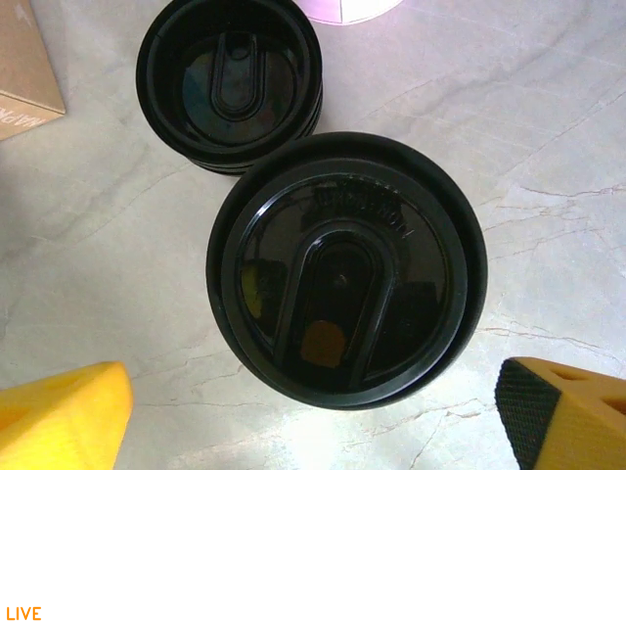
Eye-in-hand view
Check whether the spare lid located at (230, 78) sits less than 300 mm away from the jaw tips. yep
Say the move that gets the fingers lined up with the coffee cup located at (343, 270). 9 mm to the right / 13 mm up
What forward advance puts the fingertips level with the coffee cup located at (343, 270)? 30 mm
